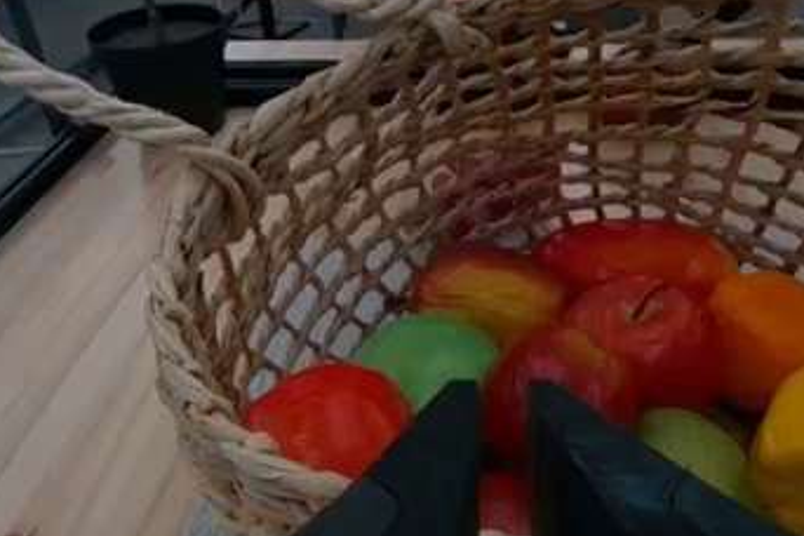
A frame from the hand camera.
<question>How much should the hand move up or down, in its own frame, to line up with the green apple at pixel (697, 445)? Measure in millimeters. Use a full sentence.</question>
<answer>The up/down move of the end effector in its own frame that lines it up with the green apple at pixel (697, 445) is 103 millimeters down.</answer>
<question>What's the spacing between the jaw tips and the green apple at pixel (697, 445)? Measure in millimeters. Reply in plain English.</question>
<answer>Straight-line range from the fingertips to the green apple at pixel (697, 445): 212 millimeters.</answer>
